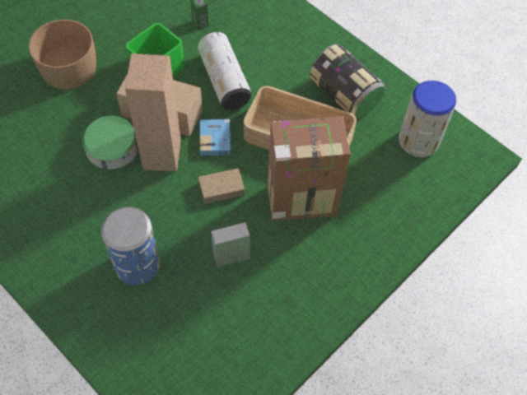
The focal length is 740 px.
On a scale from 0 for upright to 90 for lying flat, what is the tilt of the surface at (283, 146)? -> ~90 degrees
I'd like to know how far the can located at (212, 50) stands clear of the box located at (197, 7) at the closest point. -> ~5 centimetres
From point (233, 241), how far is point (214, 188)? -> ~13 centimetres
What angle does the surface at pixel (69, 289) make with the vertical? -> ~90 degrees
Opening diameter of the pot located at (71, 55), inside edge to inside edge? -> ~10 centimetres
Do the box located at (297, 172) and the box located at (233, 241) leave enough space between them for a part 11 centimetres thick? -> No
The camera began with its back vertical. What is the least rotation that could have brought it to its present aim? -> ~60 degrees
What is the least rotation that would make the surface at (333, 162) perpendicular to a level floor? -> ~0 degrees
